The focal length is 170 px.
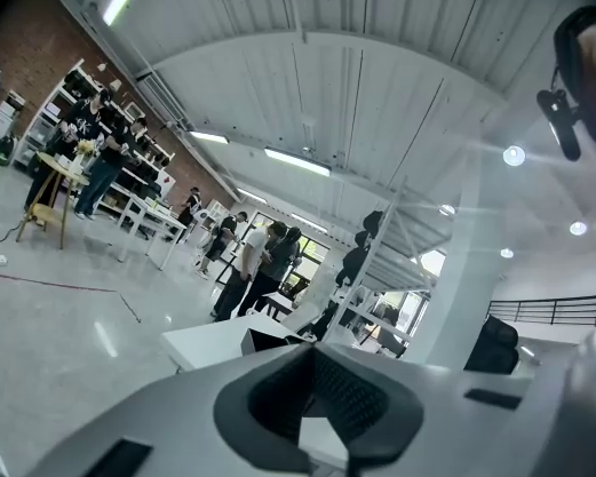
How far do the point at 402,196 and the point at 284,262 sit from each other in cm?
169.4

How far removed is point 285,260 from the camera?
237.2cm

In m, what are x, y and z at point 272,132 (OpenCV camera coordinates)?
(-0.455, -1.891, 2.848)

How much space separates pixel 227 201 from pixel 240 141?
2787 millimetres

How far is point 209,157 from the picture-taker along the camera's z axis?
4.687 m

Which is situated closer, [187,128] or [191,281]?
[191,281]

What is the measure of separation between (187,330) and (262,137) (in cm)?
356.5

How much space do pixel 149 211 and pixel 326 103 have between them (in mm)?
2505

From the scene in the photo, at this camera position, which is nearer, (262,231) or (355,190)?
(262,231)

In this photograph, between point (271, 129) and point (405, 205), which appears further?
point (271, 129)

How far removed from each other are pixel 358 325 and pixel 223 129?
250.17 inches

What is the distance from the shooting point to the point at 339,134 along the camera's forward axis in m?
2.181

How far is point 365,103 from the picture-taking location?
5.169ft

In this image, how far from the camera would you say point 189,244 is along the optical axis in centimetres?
514.4

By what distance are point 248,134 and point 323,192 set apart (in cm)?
201.0

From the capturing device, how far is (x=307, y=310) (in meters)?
1.156

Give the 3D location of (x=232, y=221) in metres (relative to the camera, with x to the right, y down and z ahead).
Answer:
(-1.395, -0.382, 3.615)

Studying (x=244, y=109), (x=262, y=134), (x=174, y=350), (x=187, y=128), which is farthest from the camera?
(x=187, y=128)

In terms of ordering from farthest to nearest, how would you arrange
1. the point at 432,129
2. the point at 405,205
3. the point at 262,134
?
the point at 262,134 → the point at 432,129 → the point at 405,205

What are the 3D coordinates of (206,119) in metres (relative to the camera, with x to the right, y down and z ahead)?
(-2.069, -2.723, 3.332)

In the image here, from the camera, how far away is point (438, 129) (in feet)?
4.271

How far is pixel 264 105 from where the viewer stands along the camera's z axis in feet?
7.683

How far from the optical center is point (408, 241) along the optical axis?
0.966m
